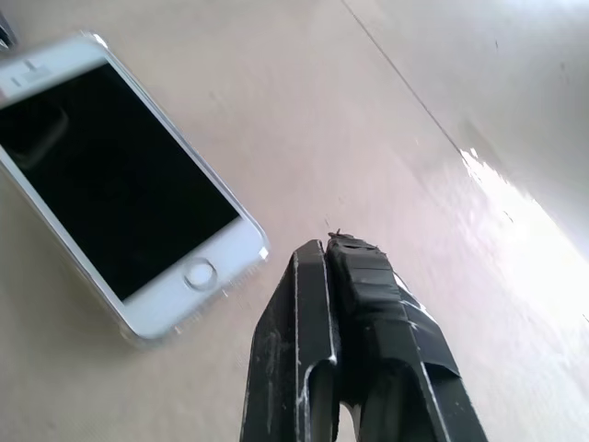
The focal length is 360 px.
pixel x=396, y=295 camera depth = 6.7 centimetres
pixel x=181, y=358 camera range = 12.6 centimetres
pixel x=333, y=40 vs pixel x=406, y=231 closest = Pixel x=406, y=231
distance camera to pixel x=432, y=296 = 15.5 centimetres
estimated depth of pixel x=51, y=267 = 12.5 centimetres
